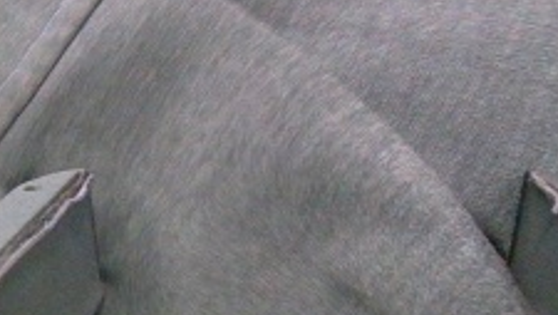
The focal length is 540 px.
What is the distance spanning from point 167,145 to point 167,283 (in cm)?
3.6

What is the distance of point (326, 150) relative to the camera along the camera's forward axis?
12.4 centimetres

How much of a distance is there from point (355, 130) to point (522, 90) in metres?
0.04

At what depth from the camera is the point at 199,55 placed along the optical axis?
0.15 m

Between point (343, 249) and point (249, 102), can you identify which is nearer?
point (343, 249)

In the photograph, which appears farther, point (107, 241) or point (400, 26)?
point (400, 26)

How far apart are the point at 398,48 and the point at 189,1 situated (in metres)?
0.06

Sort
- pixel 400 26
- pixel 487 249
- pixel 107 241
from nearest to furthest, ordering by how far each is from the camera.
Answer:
pixel 487 249 < pixel 107 241 < pixel 400 26

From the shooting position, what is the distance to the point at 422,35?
0.478ft

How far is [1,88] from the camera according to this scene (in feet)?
0.47

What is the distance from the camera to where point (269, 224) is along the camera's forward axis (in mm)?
124

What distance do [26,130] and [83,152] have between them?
0.02 m

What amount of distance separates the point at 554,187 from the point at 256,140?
0.07 meters

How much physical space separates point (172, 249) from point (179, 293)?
11 mm

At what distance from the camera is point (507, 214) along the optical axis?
119mm

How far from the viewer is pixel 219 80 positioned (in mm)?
142

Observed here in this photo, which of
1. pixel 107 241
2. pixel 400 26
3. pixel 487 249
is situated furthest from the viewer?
pixel 400 26

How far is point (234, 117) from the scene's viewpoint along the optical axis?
0.14m

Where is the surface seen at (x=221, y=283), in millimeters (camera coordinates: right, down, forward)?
(-13, 28, 118)

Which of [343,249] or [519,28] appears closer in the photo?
[343,249]

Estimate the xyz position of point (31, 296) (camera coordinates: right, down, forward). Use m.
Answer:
(-0.037, 0.021, 0.079)

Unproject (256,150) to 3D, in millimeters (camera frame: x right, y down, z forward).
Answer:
(-5, -2, 130)

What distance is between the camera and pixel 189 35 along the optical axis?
14.8cm
